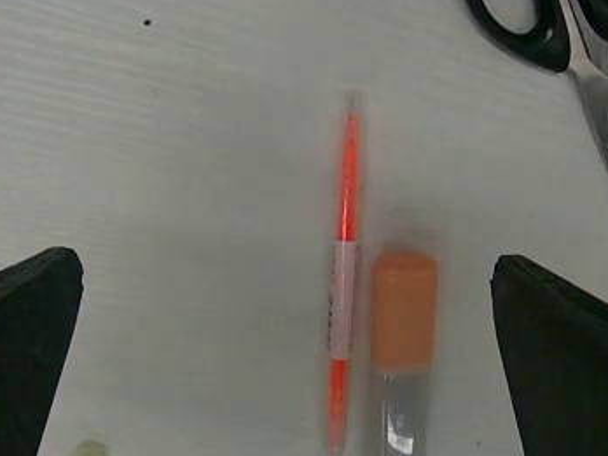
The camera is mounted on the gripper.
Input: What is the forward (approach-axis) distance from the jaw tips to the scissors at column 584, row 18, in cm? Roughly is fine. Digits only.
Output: 12
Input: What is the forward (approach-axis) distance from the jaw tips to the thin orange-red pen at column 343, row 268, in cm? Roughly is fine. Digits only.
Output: 6
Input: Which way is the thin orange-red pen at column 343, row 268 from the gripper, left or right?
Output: right
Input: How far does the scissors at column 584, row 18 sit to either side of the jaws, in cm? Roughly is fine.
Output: right: 10
